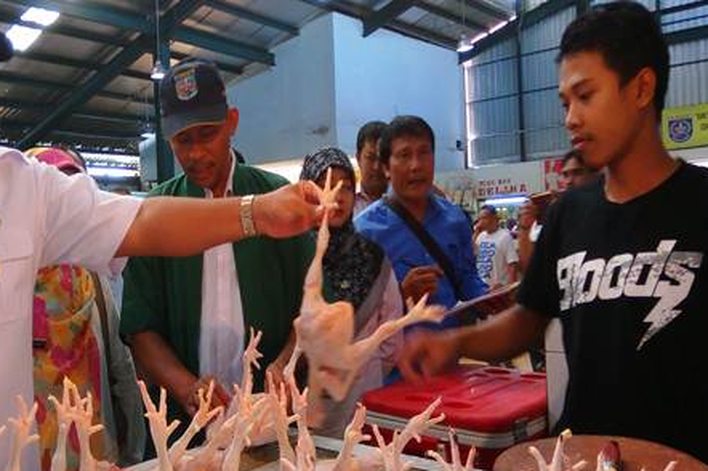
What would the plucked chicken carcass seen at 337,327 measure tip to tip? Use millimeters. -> It's 410 mm long.
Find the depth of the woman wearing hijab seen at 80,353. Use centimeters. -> Depth: 203.6 cm.
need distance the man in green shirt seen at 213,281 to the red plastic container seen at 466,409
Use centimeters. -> Somewhere around 58.5 cm.
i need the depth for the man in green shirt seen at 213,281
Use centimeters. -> Estimated at 209.4 cm.
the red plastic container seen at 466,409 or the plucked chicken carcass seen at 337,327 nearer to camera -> The closer one is the plucked chicken carcass.
